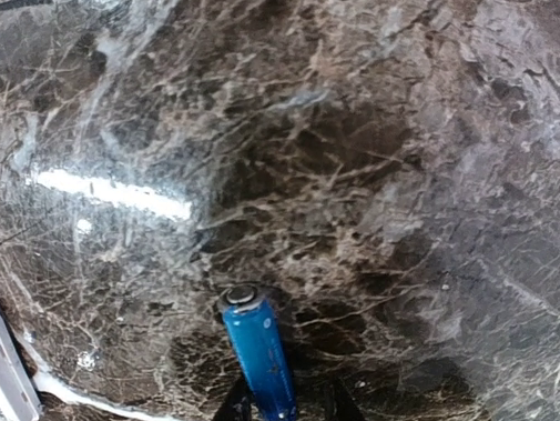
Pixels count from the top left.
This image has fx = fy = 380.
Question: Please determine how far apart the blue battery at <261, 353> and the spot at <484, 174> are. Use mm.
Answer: approximately 60 millimetres

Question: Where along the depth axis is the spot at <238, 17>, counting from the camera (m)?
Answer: approximately 0.060 metres

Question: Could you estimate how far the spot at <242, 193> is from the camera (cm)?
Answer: approximately 7.3 centimetres

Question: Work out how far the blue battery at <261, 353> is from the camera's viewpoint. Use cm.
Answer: approximately 7.9 centimetres

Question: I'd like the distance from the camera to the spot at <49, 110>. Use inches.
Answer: approximately 2.7 inches

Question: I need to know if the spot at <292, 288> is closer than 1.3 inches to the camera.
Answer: no

